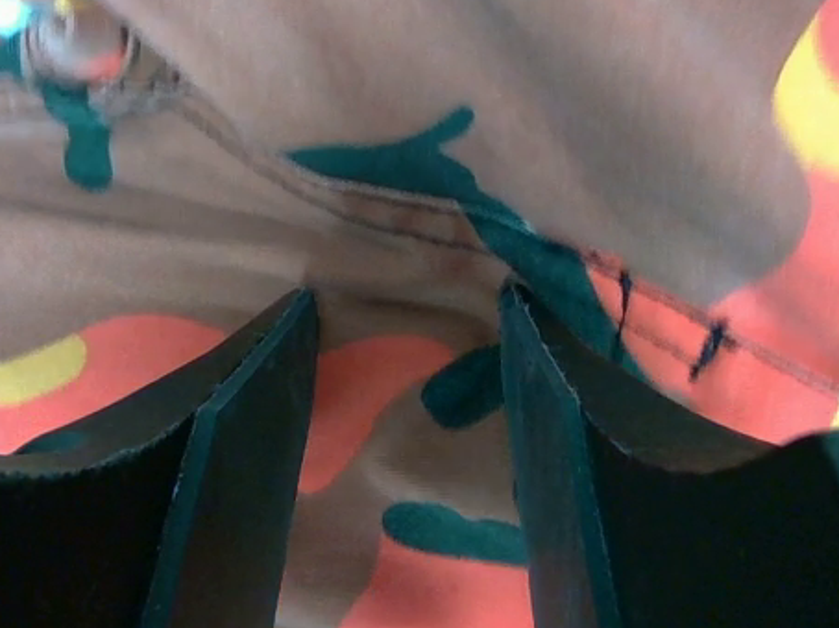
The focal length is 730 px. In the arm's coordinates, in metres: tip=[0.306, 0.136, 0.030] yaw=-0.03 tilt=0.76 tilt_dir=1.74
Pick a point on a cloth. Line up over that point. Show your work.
Cloth: at (649, 39)
Where the gripper would land: (408, 304)
Offset right in the image: about 0.045 m
Offset up in the image: about 0.050 m
Image right, in the arm's axes = (cos(yaw), sin(yaw)) = (cos(-0.03), sin(-0.03)) = (1.000, -0.030)
Image up, in the arm's axes = (-sin(yaw), cos(yaw)) = (0.030, 1.000)
Move = offset right * image right + offset up * image up = 0.045 * (1.000, -0.030) + 0.050 * (0.030, 1.000) = (0.046, 0.049) m
Target = tip + move = (0.306, 0.136) + (0.046, 0.049) = (0.352, 0.185) m
Length of the move = sqrt(0.046^2 + 0.049^2) = 0.067 m
Lined up before the move (within 0.02 m)? 0.067 >= 0.02, so no
